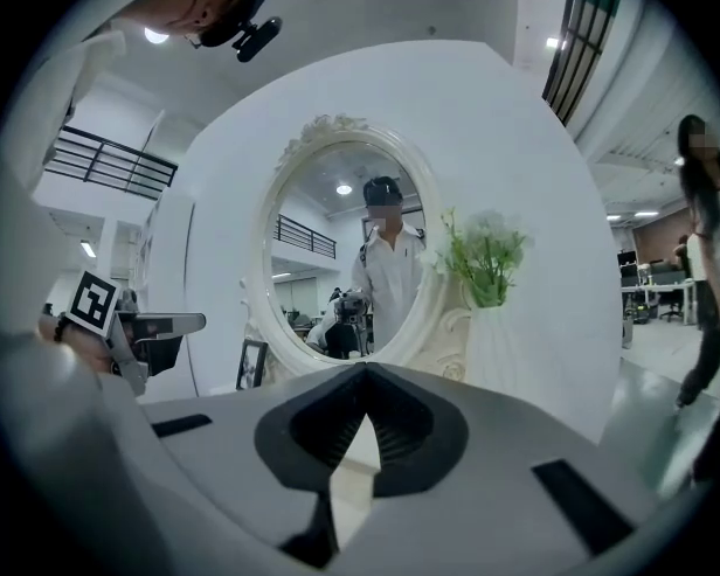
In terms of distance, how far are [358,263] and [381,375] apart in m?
0.34

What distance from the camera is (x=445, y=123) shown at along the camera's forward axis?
29.3cm

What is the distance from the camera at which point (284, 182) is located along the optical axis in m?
0.47

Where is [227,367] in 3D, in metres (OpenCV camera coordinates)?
(-0.588, 0.356, 0.652)

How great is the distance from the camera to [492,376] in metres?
0.18

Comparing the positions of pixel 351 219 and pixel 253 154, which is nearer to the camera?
pixel 351 219

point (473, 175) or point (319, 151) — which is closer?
point (473, 175)

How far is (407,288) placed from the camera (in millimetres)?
342

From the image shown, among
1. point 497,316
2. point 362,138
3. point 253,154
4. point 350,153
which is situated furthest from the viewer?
point 253,154

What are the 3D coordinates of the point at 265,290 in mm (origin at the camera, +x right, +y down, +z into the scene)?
(-277, 9, 488)

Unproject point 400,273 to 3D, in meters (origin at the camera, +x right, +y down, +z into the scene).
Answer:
(0.083, -0.029, 0.354)

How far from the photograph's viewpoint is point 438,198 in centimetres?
28.5

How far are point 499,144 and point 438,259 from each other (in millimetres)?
359

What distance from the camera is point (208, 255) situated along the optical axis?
74.3 centimetres

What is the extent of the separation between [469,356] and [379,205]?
0.35 m

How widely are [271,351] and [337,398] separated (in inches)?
17.24

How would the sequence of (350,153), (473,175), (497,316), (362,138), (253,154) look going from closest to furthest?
(497,316), (473,175), (362,138), (350,153), (253,154)

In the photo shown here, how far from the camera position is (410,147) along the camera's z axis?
0.989 feet

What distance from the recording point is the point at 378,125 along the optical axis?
1.065 ft

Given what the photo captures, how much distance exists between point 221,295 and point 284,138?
2.260ft

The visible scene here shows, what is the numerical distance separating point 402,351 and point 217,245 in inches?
34.99

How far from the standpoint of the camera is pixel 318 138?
40.0cm
